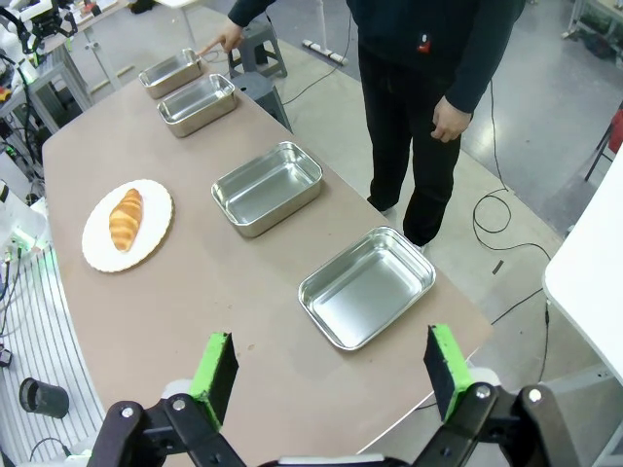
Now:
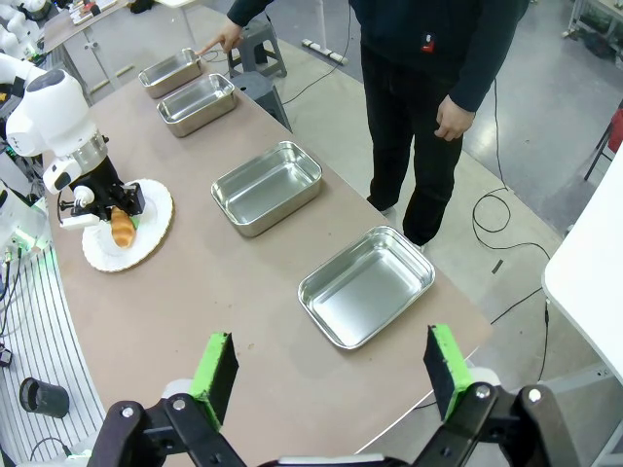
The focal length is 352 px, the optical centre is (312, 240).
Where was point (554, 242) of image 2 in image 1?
[554, 243]
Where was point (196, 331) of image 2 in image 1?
[196, 331]
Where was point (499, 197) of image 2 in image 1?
[500, 198]
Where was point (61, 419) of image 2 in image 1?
[61, 420]
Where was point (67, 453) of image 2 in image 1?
[67, 454]
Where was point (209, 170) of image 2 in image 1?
[210, 171]
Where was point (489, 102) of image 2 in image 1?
[487, 103]
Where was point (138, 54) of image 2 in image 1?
[138, 55]
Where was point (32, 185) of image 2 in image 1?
[32, 185]
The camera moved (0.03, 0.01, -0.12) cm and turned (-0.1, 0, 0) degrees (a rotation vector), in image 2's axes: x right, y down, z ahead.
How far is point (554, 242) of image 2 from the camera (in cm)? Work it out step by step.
Same point in image 1: (554, 243)
Lens distortion: too large to triangulate
Depth ~ 148.4 cm
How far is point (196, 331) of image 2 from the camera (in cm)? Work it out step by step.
Same point in image 1: (196, 331)
Lens distortion: too large to triangulate
Depth ~ 53.9 cm
